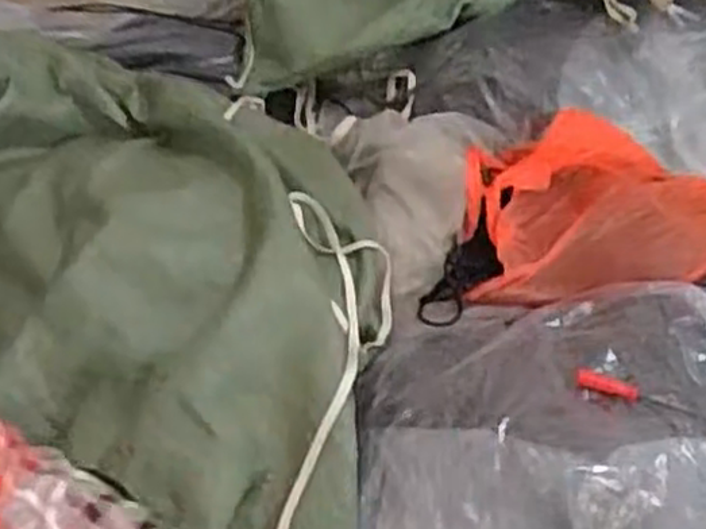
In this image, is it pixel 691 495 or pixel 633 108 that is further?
pixel 633 108

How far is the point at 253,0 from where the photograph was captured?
1.140 m

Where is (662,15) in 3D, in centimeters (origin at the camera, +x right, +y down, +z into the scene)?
(34.5, -27.8, 104.0)

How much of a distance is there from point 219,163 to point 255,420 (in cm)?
26.8

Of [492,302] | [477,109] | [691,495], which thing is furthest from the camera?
[477,109]

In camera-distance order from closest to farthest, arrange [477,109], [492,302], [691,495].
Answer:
[691,495] → [492,302] → [477,109]

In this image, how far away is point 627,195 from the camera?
91.4 centimetres

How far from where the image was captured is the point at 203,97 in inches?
39.21

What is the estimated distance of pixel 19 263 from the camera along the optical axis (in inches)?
35.09

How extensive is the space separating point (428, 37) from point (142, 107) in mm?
332

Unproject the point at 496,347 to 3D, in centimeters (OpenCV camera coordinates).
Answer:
(12.1, 7.0, 79.5)

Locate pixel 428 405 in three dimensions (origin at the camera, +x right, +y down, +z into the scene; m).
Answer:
(0.060, 0.111, 0.742)

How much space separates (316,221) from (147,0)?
0.439m

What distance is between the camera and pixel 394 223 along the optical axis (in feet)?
2.988

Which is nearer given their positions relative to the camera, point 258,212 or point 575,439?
point 575,439

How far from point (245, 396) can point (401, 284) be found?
0.623 feet

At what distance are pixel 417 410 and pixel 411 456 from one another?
0.141 ft

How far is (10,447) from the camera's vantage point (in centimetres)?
33.2

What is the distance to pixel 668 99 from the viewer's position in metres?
1.000

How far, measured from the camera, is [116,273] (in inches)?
33.31

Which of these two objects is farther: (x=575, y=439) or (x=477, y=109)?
(x=477, y=109)

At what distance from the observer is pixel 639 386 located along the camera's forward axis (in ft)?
2.440

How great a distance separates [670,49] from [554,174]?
24.7 cm
